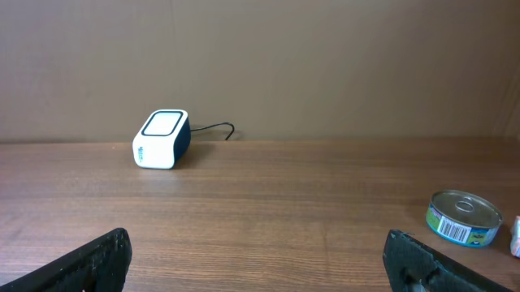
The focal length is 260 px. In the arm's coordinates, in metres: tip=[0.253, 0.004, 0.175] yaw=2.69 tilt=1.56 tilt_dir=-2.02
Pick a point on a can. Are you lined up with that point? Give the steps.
Can: pixel (463, 217)
Going straight down, the gripper lands: below the image
Gap right in the image ≈ 0.250 m
Gap up in the image ≈ 0.188 m
Image right, in the arm's axes = (cos(yaw), sin(yaw)) = (cos(2.69), sin(2.69)) = (-0.900, 0.436)
Image up, in the arm's axes = (-sin(yaw), cos(yaw)) = (-0.436, -0.900)
Move = gap right · image right + gap up · image up = 0.250 · (-0.900, 0.436) + 0.188 · (-0.436, -0.900) = (-0.307, -0.060) m
Target = tip + move = (0.253, 0.004) + (-0.307, -0.060) = (-0.054, -0.056) m
Distance to move = √((-0.307)² + (-0.060)²) = 0.313 m
Lined up (within 0.02 m)? 0.313 ≥ 0.02, so no
